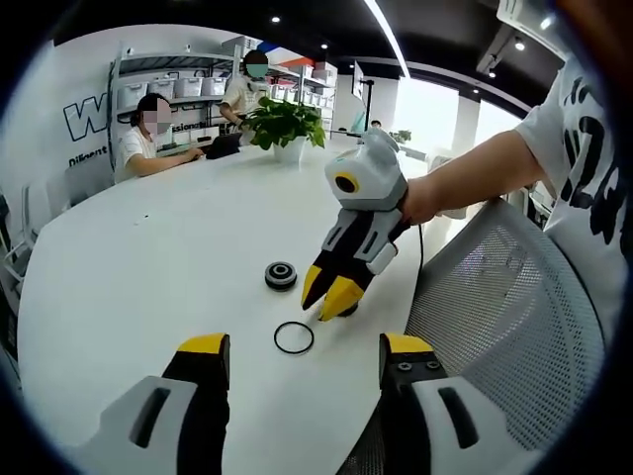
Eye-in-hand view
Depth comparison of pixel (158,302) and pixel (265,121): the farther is pixel (265,121).
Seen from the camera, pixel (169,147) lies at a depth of one hundred sixty-seven centimetres.
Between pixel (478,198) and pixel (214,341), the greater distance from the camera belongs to pixel (478,198).
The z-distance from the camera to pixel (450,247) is twenty-nine centimetres.
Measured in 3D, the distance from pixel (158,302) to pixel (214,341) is twenty-one centimetres.
